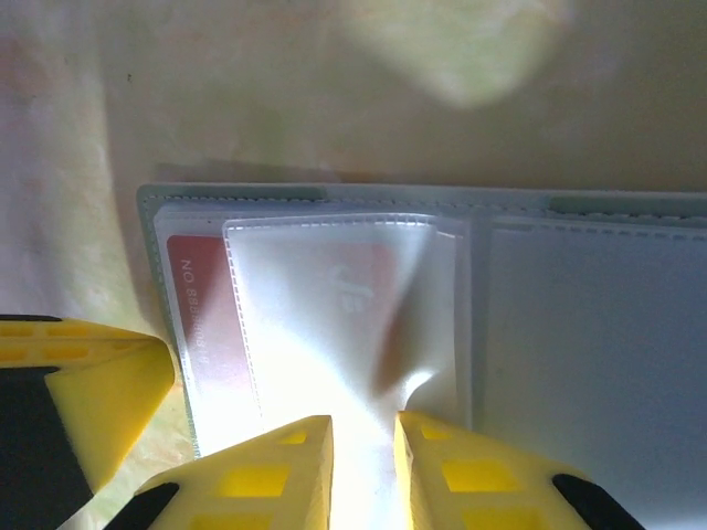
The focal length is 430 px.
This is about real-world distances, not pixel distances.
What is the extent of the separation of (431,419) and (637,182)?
5.5cm

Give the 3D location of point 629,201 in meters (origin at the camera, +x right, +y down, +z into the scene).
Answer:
(0.041, -0.010, 0.065)

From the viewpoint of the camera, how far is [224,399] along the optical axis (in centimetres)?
11.8

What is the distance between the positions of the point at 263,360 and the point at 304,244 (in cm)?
3.5

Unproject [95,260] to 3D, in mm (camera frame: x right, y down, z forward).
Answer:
(-91, -2, 148)

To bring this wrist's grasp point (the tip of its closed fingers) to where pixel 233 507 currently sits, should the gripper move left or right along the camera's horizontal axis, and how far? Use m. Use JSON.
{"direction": "left", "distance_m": 0.019}

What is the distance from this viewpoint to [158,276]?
13.2 centimetres

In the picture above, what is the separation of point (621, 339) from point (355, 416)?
0.057 meters

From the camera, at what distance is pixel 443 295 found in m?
0.079

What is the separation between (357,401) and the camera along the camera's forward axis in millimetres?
97

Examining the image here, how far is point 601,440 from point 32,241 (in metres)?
0.198

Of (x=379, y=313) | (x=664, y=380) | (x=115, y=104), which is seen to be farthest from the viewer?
(x=115, y=104)

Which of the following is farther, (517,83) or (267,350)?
(267,350)

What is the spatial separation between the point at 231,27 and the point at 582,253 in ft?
0.274

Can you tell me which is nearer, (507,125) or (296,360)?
(507,125)

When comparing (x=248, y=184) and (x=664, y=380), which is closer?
(x=664, y=380)

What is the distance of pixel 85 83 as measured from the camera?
0.402 feet

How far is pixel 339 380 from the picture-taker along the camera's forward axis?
9.7cm

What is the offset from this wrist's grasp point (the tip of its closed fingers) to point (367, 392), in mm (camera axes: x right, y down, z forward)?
(1, -9, 1)

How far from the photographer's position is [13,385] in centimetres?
9.4

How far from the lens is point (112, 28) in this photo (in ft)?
0.362

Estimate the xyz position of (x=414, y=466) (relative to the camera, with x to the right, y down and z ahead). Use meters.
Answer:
(0.009, 0.032, 0.069)

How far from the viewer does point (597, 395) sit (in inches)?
2.79

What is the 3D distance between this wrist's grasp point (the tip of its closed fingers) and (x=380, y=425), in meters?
0.005

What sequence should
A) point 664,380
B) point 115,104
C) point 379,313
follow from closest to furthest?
1. point 664,380
2. point 379,313
3. point 115,104

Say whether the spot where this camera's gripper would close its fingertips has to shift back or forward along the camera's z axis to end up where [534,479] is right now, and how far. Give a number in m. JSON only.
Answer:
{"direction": "back", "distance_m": 0.030}
